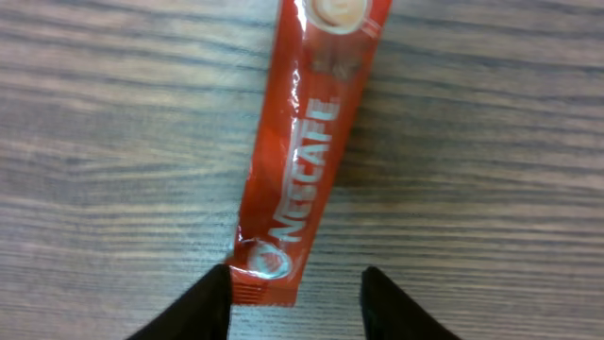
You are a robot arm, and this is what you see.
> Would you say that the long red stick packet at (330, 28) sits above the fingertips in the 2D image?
Yes.
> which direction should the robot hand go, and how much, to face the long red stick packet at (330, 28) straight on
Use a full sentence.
The sideways and vertical offset from the gripper's axis to the long red stick packet at (330, 28) is 8 mm to the right and 71 mm up.
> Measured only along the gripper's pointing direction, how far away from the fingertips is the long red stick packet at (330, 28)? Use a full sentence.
The approach depth from the fingertips to the long red stick packet at (330, 28) is about 12 mm.
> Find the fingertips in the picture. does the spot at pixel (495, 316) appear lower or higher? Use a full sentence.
The spot at pixel (495, 316) is lower in the picture.
